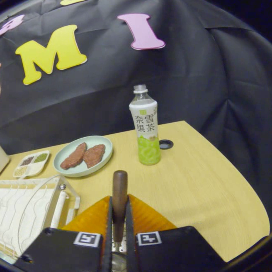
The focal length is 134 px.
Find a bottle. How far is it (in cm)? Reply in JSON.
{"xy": [146, 126], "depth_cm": 26.0}
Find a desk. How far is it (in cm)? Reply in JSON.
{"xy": [202, 186], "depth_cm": 23.2}
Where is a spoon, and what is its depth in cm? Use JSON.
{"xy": [119, 199], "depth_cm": 12.0}
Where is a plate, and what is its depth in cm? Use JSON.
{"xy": [83, 155], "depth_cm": 40.2}
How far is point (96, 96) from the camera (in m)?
0.540
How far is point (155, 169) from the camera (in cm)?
31.8
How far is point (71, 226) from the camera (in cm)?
8.0
